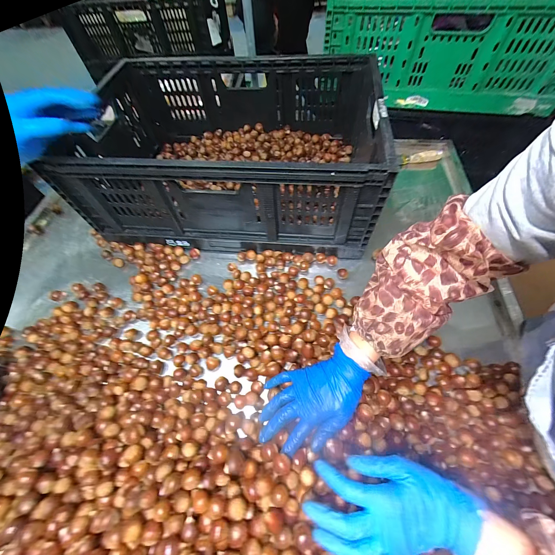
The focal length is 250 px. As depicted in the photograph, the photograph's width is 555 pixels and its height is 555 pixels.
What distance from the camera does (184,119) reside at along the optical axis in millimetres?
680

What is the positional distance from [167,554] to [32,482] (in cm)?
20.5

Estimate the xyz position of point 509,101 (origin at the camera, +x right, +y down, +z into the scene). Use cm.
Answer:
(58.7, -44.5, 63.2)

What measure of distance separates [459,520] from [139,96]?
0.943 m

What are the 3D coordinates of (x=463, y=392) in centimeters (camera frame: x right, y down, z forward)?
(29.0, 17.9, 38.9)

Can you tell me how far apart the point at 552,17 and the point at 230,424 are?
99.3cm

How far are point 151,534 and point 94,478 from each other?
0.102 meters

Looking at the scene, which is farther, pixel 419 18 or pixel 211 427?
pixel 419 18

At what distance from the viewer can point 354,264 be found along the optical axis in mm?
551

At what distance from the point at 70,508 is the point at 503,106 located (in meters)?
1.157

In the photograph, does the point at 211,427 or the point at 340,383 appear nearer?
the point at 340,383

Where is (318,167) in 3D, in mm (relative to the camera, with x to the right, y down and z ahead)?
(60, -160, 363)

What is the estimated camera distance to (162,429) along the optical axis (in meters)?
0.360

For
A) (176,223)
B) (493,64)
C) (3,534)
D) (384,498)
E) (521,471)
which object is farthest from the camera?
(493,64)

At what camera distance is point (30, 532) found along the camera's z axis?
0.960 feet

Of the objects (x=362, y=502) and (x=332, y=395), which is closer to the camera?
(x=362, y=502)

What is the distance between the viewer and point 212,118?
678 millimetres

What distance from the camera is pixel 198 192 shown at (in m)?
0.444

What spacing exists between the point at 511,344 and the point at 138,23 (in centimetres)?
150.6

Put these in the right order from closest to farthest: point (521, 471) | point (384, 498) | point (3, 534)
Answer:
point (384, 498) → point (3, 534) → point (521, 471)

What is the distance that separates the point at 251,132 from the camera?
26.29 inches

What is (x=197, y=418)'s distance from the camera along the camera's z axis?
0.375 meters

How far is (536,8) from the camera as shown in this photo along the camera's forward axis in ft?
1.666
